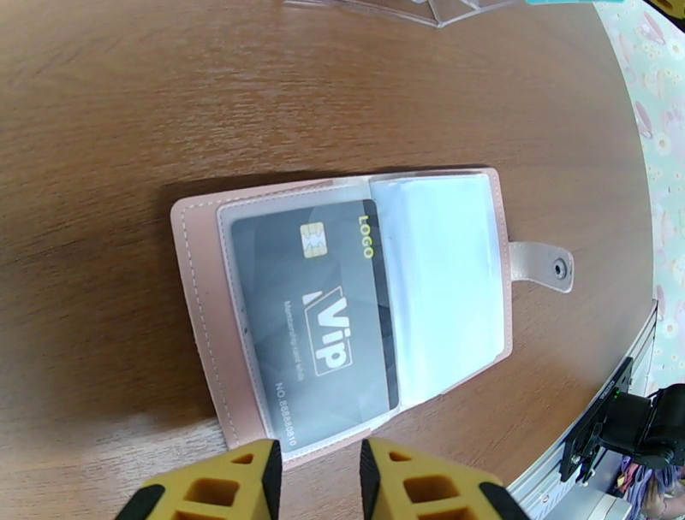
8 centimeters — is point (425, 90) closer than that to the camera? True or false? false
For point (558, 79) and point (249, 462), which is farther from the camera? point (558, 79)
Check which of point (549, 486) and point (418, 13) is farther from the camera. point (549, 486)
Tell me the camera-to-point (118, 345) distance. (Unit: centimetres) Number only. 10.5
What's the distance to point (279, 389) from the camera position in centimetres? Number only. 12.3
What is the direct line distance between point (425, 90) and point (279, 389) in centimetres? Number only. 14.6
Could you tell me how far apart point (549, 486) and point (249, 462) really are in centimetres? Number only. 31.4
